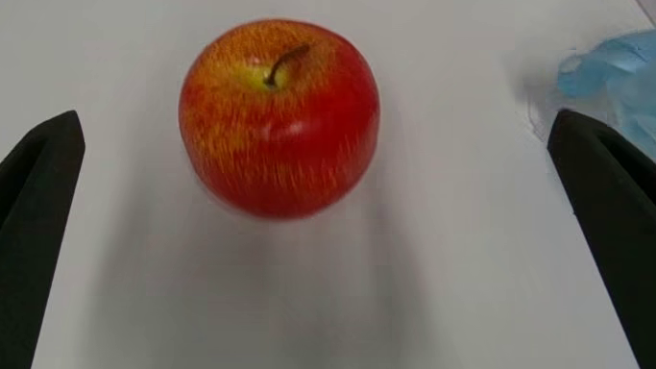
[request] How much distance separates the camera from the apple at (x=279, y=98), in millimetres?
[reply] That's 227 mm.
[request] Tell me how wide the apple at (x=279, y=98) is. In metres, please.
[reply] Probably around 0.078 m.
